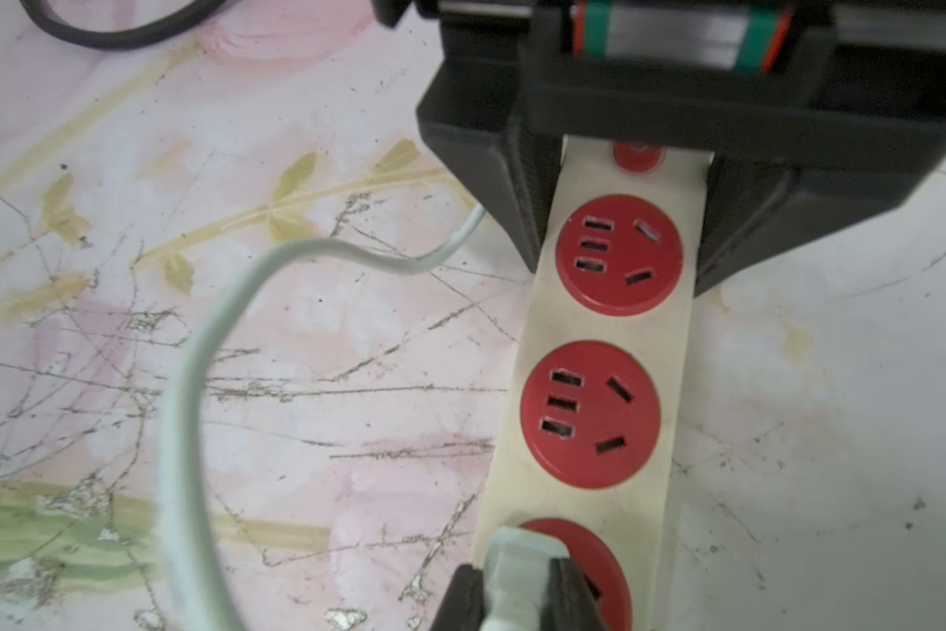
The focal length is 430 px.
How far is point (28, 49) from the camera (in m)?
0.237
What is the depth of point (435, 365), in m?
0.163
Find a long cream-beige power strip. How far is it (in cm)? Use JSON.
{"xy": [617, 512], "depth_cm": 11.3}
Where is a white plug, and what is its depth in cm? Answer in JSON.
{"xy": [523, 552], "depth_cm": 9.6}
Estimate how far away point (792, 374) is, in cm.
14.8
